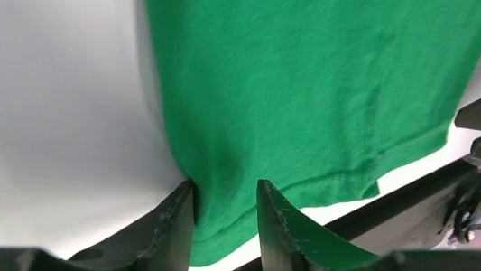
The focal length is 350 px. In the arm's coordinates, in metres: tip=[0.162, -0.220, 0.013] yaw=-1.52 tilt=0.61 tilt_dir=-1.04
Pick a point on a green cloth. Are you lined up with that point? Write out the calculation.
Green cloth: pixel (319, 51)
Going straight down, the gripper lands at: (219, 183)
Offset right in the picture ~ 0.051 m
Offset up in the picture ~ 0.047 m
Picture right, in the arm's axes = (cos(yaw), sin(yaw)) = (cos(-1.52), sin(-1.52)) = (0.051, -0.999)
Picture up, in the arm's axes = (-sin(yaw), cos(yaw)) = (0.999, 0.051)
Move = offset right * picture right + offset up * picture up = 0.051 * (0.051, -0.999) + 0.047 * (0.999, 0.051) = (0.050, -0.049) m
Target = tip + move = (0.162, -0.220) + (0.050, -0.049) = (0.212, -0.269) m
Length of the move = sqrt(0.050**2 + (-0.049)**2) = 0.070 m
Lined up (within 0.02 m)? 0.070 >= 0.02, so no
